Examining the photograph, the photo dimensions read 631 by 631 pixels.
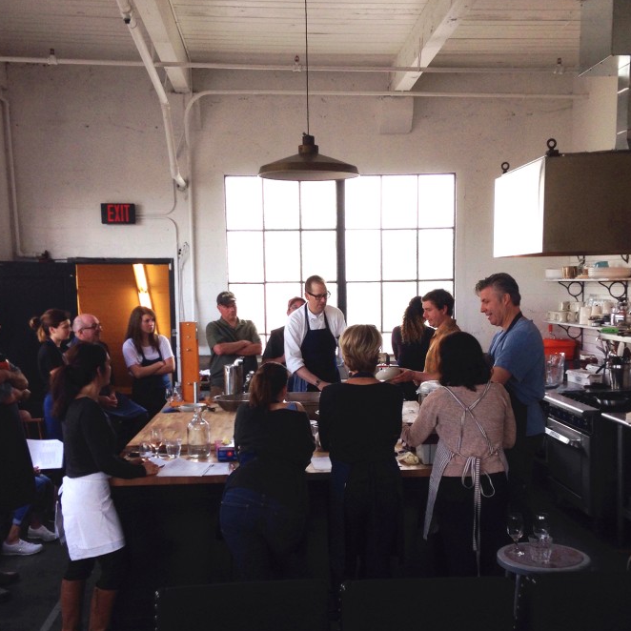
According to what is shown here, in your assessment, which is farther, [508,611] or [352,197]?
[352,197]

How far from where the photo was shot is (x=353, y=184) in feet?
21.2

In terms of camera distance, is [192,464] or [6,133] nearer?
[192,464]

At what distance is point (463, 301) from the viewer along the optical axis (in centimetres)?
653

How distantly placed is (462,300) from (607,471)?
265 cm

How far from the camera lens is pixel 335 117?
20.6 ft

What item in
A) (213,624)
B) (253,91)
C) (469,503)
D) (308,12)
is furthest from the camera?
(253,91)

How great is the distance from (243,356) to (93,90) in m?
3.19

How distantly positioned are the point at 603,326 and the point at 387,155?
2.73m

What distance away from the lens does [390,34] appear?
536cm

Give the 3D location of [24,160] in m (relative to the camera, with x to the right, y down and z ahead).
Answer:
(-2.93, -1.56, 6.09)

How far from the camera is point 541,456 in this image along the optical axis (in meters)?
5.11

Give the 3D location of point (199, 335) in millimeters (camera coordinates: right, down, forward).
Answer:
(-1205, 214, 6296)

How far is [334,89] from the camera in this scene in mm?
6251

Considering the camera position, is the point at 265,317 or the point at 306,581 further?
the point at 265,317

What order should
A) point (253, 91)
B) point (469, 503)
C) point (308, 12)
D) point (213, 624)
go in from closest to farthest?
1. point (213, 624)
2. point (469, 503)
3. point (308, 12)
4. point (253, 91)

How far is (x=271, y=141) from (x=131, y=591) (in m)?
4.60

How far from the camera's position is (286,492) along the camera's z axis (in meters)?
2.46

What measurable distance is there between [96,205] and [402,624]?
5532 millimetres

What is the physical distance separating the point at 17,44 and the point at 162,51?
67.2 inches

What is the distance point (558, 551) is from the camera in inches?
99.4

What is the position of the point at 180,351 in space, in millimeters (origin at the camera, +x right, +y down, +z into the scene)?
(-1398, 371, 6269)

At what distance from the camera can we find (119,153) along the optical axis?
6.15 metres
